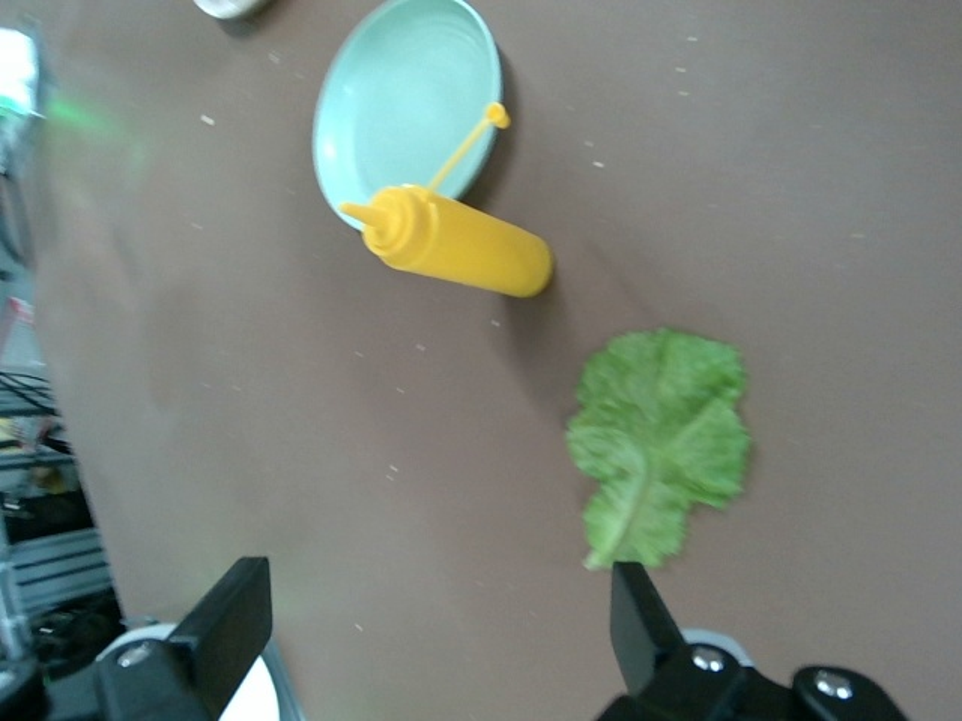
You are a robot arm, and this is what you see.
The lettuce's position minus the fingertip position, in camera axes x right, y down, z forward, units of m: what is it? -> (0.120, -0.016, 0.207)
where's the yellow squeeze bottle relative to the fingertips? xyz in m, axes x right, y down, z forward -> (-0.021, -0.129, 0.149)
